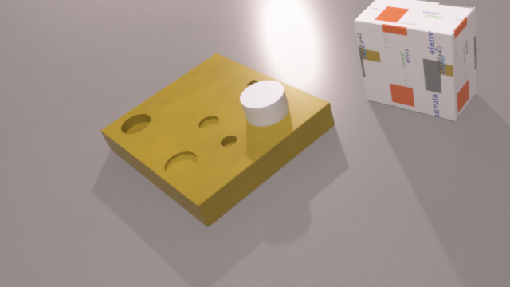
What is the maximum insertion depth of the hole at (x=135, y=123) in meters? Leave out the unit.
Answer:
0.011
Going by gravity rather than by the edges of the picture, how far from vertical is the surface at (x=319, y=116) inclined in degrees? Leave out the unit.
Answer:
1
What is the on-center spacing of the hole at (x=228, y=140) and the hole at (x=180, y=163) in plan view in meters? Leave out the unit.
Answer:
0.046
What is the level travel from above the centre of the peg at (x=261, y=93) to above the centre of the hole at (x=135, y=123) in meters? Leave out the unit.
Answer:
0.136
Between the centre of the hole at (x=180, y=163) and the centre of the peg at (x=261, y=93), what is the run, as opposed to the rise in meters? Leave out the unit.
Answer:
0.092
